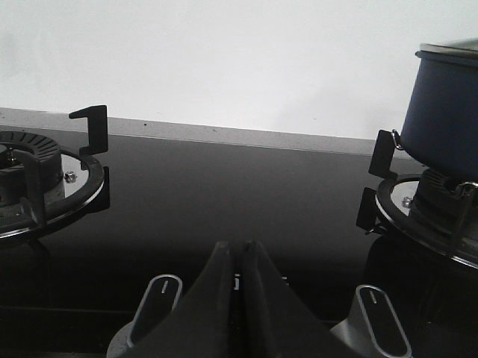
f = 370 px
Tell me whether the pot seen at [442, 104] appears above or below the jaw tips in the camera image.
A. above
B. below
A. above
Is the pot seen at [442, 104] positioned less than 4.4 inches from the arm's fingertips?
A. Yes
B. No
B. No
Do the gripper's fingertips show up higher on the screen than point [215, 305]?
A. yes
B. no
A. yes
